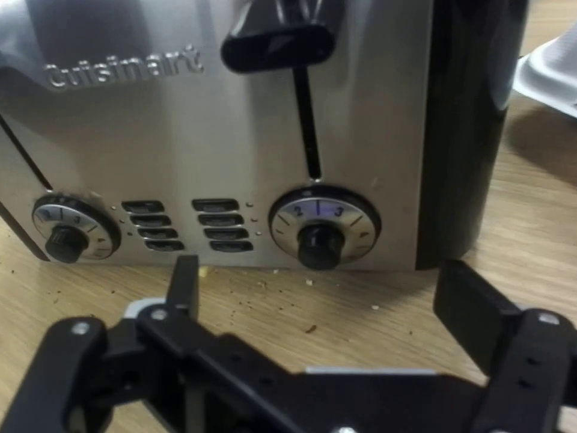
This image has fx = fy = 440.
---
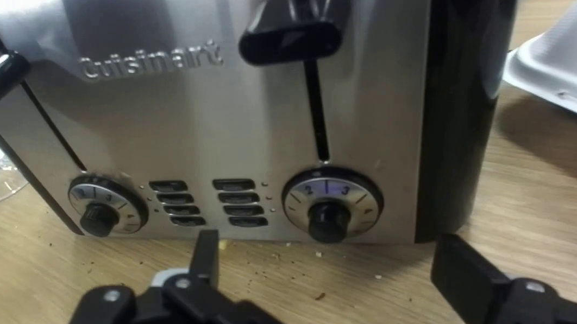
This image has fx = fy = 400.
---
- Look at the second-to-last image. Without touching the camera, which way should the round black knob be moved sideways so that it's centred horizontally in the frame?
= right
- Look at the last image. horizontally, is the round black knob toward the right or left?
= left
